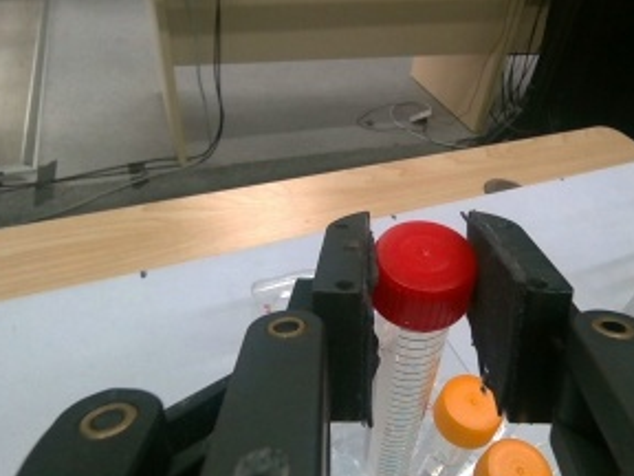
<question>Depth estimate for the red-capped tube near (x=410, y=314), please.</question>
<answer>9.4 centimetres.</answer>
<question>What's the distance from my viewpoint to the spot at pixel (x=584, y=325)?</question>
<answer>6.6 centimetres.</answer>
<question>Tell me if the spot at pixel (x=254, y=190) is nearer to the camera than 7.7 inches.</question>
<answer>No.</answer>
